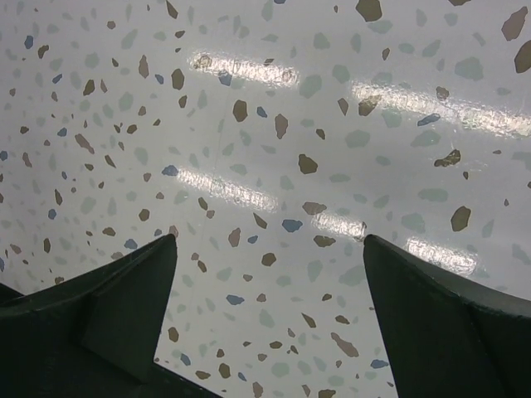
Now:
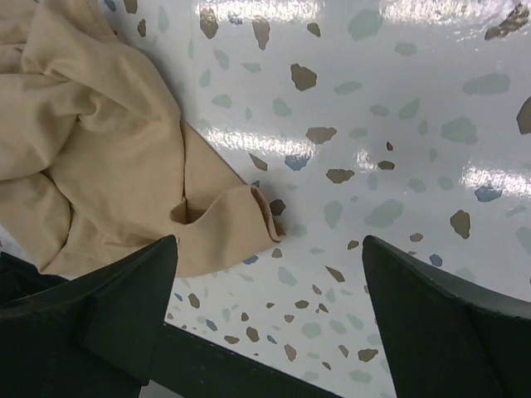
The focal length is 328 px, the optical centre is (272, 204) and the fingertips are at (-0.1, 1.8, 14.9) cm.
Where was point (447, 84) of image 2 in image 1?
[408, 189]
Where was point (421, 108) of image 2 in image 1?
[389, 202]
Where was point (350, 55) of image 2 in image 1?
[344, 157]
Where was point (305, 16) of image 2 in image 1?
[316, 123]
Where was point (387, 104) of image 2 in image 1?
[366, 195]
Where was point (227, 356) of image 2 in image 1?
[195, 391]
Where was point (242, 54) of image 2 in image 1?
[263, 138]
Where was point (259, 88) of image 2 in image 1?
[271, 165]
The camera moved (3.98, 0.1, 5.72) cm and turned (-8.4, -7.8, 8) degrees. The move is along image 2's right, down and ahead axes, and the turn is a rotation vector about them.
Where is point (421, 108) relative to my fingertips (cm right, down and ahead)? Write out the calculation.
Match in image 1: (389, 202)
Lens distortion: small
Without the rotation = (389, 202) rotated by (8.4, 7.8, -8) degrees = (439, 131)
Parallax in y = 131 - 108 = 23 px
Pixels from centre = 131 - 204 = -73 px
Depth = (focal length * move down - pixels from centre * move ahead) / parallax = (328 * 0.1 - (-73) * 5.72) / 23 = (32.8 - (-417.56)) / 23 = 450.36 / 23 = 19.6 cm
Right of the camera = (x - centre x) * depth / focal length = (421 - 272) * 19.6 / 328 = 8.9 cm
Down from the camera = (y - centre y) * depth / focal length = (108 - 204) * 19.6 / 328 = -5.7 cm
Offset = (right, down, depth) - fingertips = (8.9, -5.7, 19.6) - (-0.1, 1.8, 14.9) = (9.0, -7.5, 4.7) cm
If I closed now, would that point be between the fingertips? no
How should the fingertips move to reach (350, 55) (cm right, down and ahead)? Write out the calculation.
Match in image 1: (344, 157)
Lens distortion: small
Without the rotation = (344, 157) rotated by (8.4, 7.8, -8) degrees = (385, 90)
Parallax in x = 385 - 350 = 35 px
Pixels from centre = 385 - 272 = 113 px
Depth = (focal length * move right - pixels from centre * move ahead) / parallax = (328 * 3.98 - 113 * 5.72) / 35 = (1305.44 - 646.36) / 35 = 659.08 / 35 = 18.8 cm
Right of the camera = (x - centre x) * depth / focal length = (350 - 272) * 18.8 / 328 = 4.5 cm
Down from the camera = (y - centre y) * depth / focal length = (55 - 204) * 18.8 / 328 = -8.5 cm
Offset = (right, down, depth) - fingertips = (4.5, -8.5, 18.8) - (-0.1, 1.8, 14.9) = (4.6, -10.3, 3.9) cm
If I closed now, would that point be between the fingertips? no
